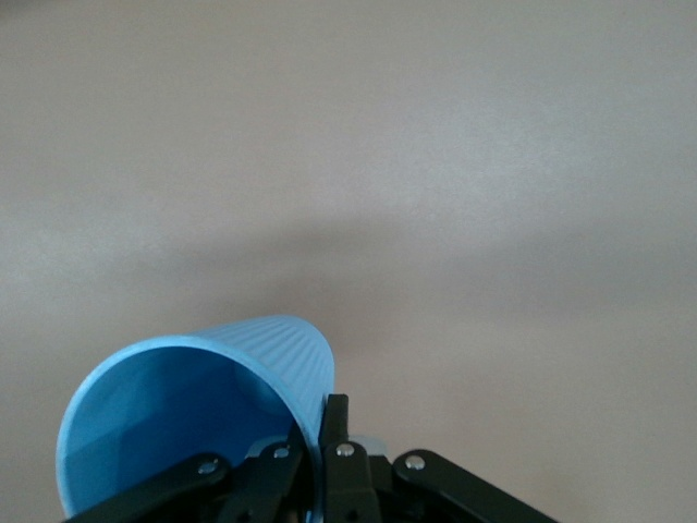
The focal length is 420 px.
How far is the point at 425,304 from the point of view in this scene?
391 millimetres

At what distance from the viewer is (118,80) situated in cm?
38.5

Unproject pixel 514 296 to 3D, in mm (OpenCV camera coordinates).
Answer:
(149, 31, 384)

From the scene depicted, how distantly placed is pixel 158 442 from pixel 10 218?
14.87 inches

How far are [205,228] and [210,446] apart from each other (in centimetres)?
25.1

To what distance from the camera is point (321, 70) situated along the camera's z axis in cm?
37.0

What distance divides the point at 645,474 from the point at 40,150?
0.654 meters

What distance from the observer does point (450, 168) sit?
373mm

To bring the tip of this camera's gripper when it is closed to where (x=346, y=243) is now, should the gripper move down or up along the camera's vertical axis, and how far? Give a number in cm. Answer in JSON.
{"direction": "up", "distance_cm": 7.8}

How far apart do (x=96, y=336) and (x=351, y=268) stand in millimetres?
268

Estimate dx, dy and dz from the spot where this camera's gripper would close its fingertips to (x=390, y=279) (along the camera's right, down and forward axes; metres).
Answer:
(0.047, -0.045, 0.227)

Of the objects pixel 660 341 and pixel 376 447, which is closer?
pixel 376 447

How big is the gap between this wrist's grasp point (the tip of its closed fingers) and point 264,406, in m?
0.074

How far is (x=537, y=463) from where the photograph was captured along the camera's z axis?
40.3 cm

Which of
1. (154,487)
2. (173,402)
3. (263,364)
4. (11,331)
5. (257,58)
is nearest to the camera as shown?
(154,487)

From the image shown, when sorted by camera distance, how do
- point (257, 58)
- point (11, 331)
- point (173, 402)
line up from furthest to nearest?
point (11, 331) → point (257, 58) → point (173, 402)

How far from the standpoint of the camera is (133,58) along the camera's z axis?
0.382 metres

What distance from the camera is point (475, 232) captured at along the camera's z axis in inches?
14.93

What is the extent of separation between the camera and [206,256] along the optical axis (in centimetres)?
40.2

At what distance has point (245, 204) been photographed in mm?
392

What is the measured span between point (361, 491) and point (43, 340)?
463 millimetres

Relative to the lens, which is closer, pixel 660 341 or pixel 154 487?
pixel 154 487

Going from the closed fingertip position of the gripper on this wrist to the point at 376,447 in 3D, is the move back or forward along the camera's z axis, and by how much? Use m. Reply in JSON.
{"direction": "forward", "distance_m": 0.184}

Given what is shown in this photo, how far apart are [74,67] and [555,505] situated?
2.031 feet

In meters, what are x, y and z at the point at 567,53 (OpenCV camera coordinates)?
(0.183, -0.177, 0.353)

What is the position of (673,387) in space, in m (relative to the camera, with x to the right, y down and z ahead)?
(0.296, 0.114, 0.383)

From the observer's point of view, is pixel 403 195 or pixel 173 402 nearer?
pixel 173 402
